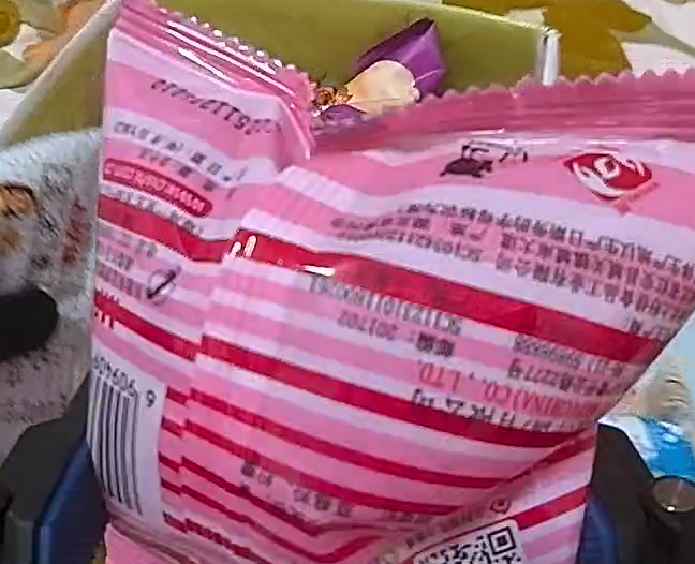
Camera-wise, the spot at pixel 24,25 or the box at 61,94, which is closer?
The box at 61,94.
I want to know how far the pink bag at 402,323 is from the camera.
About 0.076 meters.
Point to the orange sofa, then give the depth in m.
Not in view.
